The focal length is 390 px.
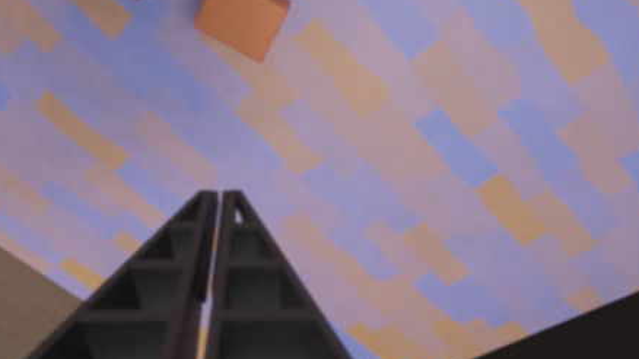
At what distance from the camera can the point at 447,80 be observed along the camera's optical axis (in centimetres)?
23.0

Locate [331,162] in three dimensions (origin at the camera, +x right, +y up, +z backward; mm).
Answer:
(7, 11, -256)

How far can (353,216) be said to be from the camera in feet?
0.918

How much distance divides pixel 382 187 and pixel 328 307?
12.0 centimetres

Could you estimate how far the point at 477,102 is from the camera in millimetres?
238

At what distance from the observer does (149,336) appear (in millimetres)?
60

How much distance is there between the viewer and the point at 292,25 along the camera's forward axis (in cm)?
20.8

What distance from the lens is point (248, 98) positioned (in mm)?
229

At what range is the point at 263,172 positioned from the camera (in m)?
0.258

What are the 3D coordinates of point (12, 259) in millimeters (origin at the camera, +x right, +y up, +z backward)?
(-960, -250, -1130)

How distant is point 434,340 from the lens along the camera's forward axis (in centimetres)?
35.2
